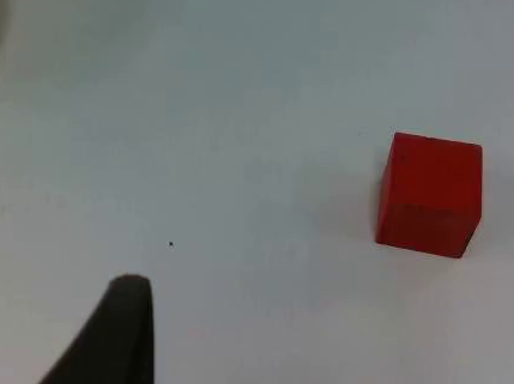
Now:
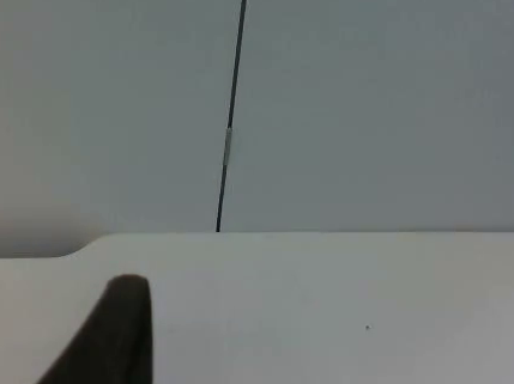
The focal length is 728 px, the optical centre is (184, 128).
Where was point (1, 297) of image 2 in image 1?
out of view
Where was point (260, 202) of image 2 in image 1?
out of view
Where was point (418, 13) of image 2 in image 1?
out of view
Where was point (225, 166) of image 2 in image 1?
out of view
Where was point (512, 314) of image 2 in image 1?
out of view
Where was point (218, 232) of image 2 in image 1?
out of view
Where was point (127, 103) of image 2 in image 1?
out of view
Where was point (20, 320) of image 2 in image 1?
out of view
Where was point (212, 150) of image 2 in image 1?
out of view
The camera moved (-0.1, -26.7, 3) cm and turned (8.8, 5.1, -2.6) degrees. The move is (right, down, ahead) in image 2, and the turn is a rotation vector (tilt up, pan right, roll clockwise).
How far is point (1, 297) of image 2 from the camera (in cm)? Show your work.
Match in image 1: out of view, so can't triangulate
Depth by eye ≈ 67.1 cm
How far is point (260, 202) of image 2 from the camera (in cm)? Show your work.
Match in image 1: out of view, so can't triangulate
Depth by eye ≈ 71.3 cm
